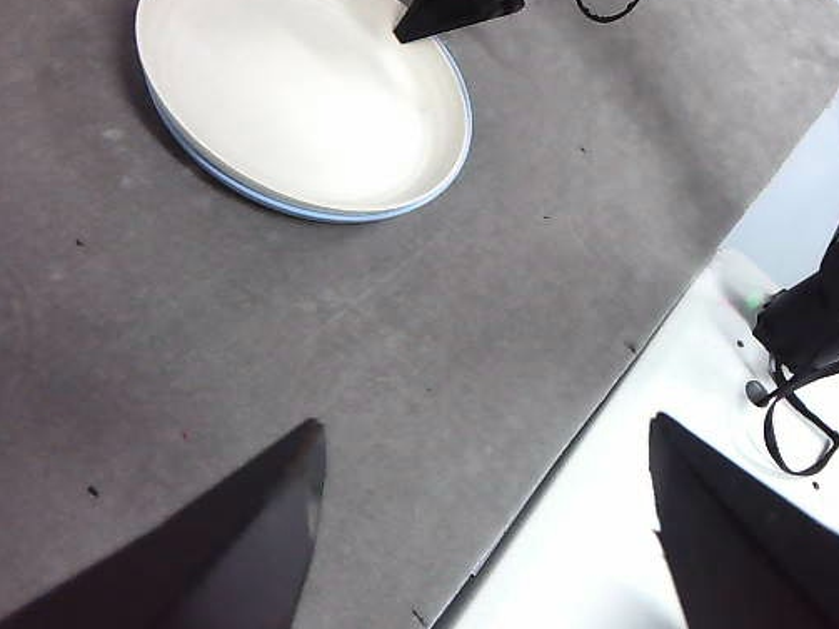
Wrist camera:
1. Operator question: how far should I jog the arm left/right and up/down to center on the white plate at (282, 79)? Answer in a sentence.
Translate 13.2 cm left and 0.8 cm up.
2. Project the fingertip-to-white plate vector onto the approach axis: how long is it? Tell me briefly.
38.3 cm forward.
